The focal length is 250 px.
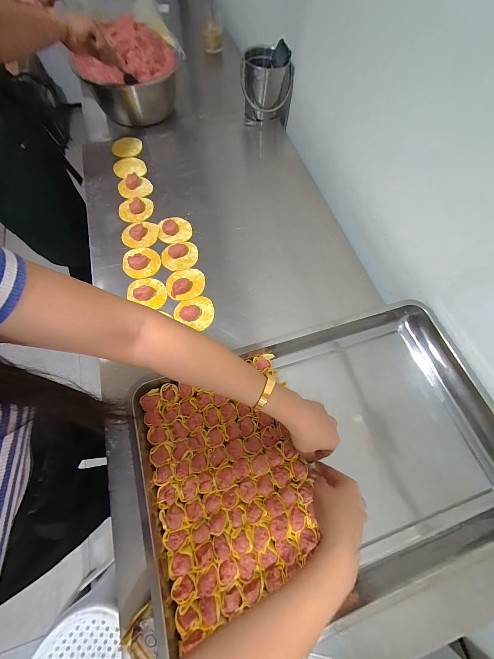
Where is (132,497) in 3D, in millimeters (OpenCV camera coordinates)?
(-184, 270, 404)

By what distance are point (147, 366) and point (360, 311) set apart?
1.333 feet

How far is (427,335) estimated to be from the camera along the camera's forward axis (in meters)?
0.511

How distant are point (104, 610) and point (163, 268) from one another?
32.54 inches

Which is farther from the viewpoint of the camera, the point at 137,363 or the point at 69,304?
the point at 137,363

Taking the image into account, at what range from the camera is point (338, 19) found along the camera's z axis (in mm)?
584

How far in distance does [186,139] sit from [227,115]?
149mm

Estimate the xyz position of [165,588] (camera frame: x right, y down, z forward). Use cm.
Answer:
(-11.1, 35.2, 34.2)

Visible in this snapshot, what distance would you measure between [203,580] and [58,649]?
580 mm

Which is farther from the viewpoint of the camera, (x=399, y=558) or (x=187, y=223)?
(x=187, y=223)

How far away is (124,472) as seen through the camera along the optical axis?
1.368 feet

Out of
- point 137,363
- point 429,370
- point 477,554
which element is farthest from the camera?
point 429,370

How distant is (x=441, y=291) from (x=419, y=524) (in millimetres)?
414

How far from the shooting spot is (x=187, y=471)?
0.394 metres

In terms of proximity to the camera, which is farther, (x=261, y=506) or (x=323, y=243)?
(x=323, y=243)

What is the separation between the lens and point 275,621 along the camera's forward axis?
21.9 cm

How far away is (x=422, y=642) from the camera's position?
0.346 m

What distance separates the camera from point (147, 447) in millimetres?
410

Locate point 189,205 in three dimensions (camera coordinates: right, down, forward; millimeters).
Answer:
(-152, -330, 670)

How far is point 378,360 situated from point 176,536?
0.465 metres

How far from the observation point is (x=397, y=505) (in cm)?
41.9

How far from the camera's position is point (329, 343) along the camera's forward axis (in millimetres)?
514

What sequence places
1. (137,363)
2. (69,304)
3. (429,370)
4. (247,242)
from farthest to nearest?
(247,242) > (429,370) > (137,363) > (69,304)
